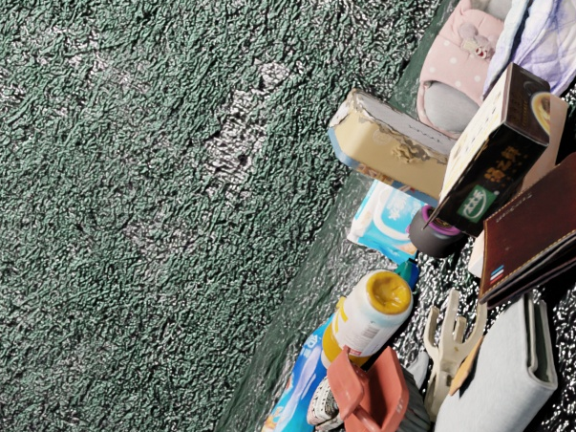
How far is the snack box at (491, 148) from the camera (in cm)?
72.9
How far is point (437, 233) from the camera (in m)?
0.90
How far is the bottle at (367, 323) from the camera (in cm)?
103.7
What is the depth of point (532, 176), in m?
0.75
